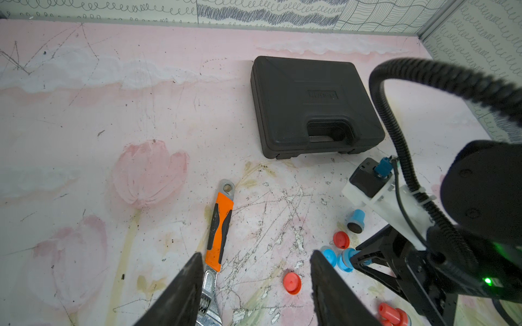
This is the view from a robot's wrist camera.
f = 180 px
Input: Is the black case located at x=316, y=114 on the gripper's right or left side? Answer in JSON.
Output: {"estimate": "right"}
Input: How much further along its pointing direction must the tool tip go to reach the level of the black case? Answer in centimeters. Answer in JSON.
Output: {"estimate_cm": 25.9}
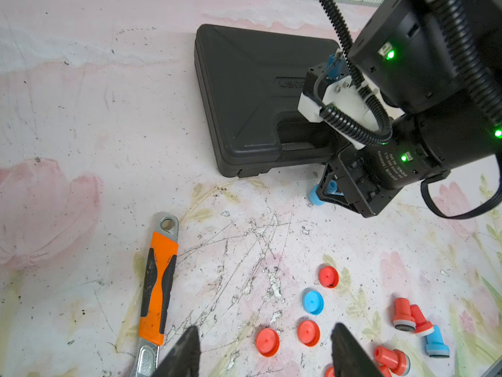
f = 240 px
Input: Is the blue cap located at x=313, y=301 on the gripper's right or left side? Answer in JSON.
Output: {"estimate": "right"}
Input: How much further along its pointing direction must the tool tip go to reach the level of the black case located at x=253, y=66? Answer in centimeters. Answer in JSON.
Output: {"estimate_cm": 29.3}
